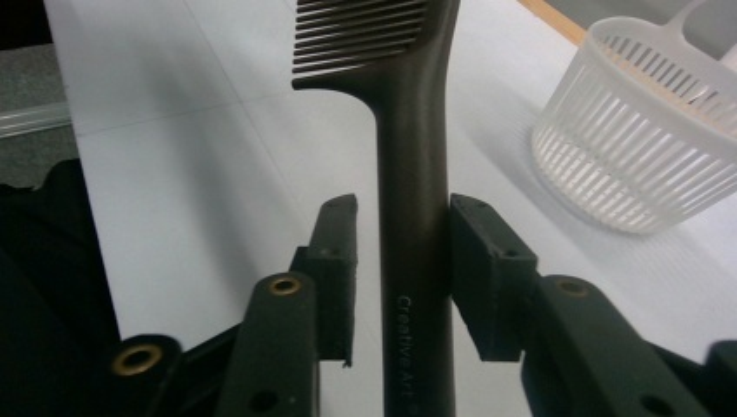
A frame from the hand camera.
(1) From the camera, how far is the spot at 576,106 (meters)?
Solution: ~0.254 m.
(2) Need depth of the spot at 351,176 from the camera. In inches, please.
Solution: ~10.3 in.
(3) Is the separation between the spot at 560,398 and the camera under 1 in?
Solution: No.
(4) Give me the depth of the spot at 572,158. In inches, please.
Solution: ~10.4 in.
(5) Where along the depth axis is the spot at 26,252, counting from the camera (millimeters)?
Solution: ~259 mm.
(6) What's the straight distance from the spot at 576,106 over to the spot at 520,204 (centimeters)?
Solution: ~7.5 cm.
